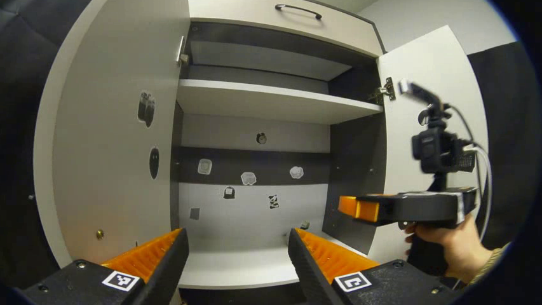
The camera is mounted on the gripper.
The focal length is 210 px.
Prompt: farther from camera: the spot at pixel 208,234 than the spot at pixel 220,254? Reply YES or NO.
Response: YES

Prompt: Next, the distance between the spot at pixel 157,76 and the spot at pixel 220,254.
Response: ~535 mm

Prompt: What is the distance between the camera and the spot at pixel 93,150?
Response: ~76 mm

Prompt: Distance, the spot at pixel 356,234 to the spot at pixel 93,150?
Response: ~591 mm

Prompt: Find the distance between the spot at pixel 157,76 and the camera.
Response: ~179 mm

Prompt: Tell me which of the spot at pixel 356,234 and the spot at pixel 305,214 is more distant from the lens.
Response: the spot at pixel 305,214

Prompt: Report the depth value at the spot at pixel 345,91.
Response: ~552 mm

